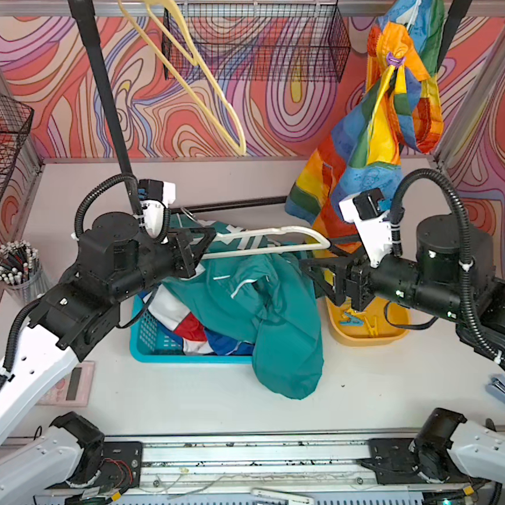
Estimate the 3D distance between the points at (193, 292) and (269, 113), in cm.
57.3
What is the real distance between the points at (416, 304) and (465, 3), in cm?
47.2
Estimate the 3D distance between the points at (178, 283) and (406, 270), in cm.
42.3
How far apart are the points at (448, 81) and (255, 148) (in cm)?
52.4
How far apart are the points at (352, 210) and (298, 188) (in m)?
0.395
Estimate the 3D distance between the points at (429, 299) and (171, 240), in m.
0.337
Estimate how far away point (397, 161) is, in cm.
69.3
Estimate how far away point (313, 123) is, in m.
1.169
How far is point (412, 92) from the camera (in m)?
0.694
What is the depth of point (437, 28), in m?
0.698
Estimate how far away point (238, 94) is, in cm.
110.2
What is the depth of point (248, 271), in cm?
73.1
